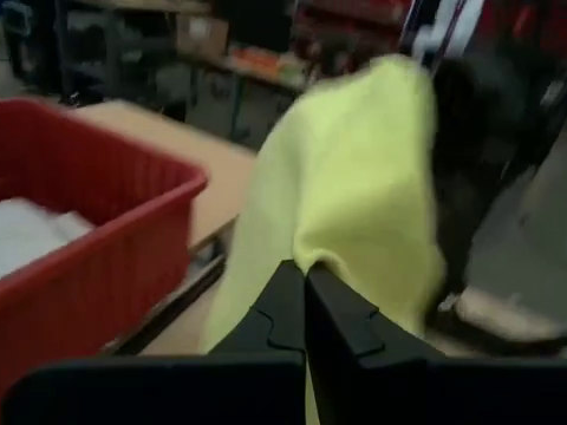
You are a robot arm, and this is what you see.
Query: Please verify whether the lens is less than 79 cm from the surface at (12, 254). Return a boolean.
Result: true
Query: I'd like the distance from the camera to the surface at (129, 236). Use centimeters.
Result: about 46.2 cm
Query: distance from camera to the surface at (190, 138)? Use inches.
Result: about 48.5 in
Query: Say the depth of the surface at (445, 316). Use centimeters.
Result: about 73.6 cm
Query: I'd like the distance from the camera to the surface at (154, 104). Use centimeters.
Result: about 304.3 cm
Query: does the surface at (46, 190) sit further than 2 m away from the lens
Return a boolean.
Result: false
